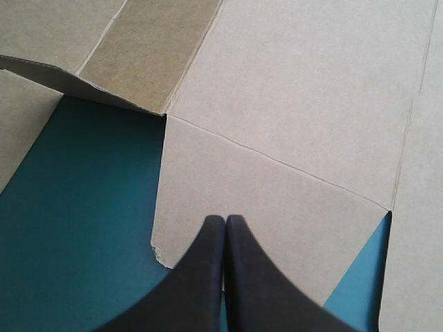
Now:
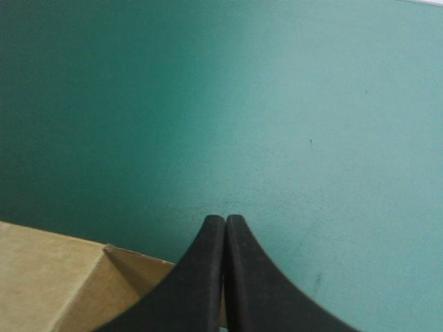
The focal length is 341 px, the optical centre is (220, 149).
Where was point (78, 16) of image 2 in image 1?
out of view
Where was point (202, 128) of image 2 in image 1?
out of view
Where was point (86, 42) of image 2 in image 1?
out of view
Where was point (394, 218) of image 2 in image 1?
out of view
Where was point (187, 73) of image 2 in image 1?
out of view
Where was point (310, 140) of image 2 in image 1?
out of view
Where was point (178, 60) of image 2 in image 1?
out of view
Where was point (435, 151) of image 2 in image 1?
out of view
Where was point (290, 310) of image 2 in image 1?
on the gripper
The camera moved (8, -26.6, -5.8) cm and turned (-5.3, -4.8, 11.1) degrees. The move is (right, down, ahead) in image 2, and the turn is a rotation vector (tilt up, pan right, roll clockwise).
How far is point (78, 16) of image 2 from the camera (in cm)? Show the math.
In image 1: out of view, so can't triangulate
Depth ≈ 47.1 cm
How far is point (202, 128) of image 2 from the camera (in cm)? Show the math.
In image 1: out of view, so can't triangulate
Depth ≈ 40.7 cm
